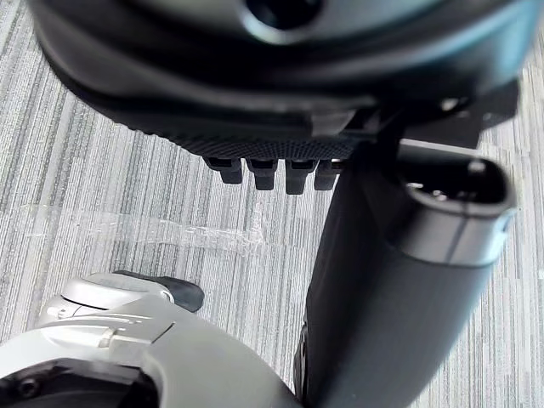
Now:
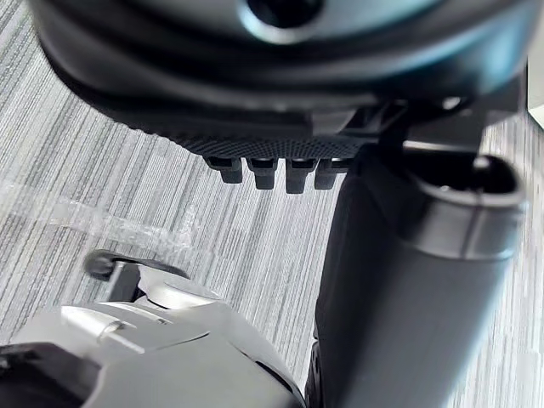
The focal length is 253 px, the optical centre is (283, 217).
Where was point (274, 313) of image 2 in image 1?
hidden
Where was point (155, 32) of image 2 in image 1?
on the gripper
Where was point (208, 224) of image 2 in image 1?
[271, 220]
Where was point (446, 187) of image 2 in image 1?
on the gripper
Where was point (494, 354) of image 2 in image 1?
out of view
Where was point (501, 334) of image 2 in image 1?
out of view
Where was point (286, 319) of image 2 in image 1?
hidden
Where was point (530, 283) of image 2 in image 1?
out of view
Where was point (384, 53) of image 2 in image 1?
on the gripper
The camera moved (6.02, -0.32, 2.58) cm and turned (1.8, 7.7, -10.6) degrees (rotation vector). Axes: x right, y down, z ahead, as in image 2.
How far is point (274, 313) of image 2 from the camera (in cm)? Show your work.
In image 1: hidden, so can't triangulate
Depth by eye ≈ 65.3 cm
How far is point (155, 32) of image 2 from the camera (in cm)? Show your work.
In image 1: it moves with the camera, so can't triangulate
Depth by eye ≈ 4.4 cm
